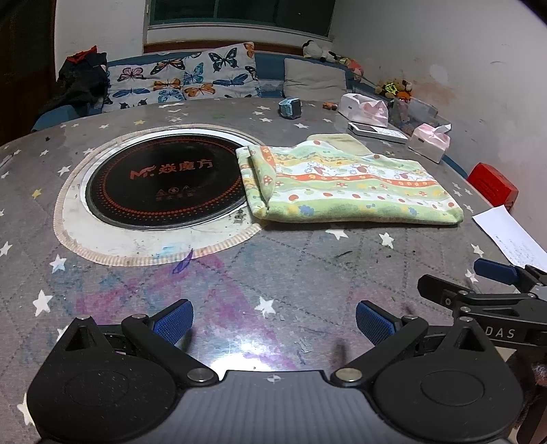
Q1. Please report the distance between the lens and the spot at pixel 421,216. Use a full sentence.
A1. The spot at pixel 421,216 is at a depth of 275 mm.

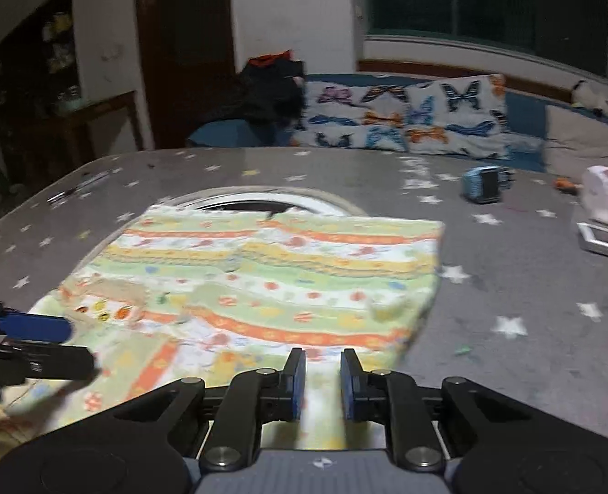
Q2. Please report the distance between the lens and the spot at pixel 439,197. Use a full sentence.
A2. The spot at pixel 439,197 is at a depth of 379 mm.

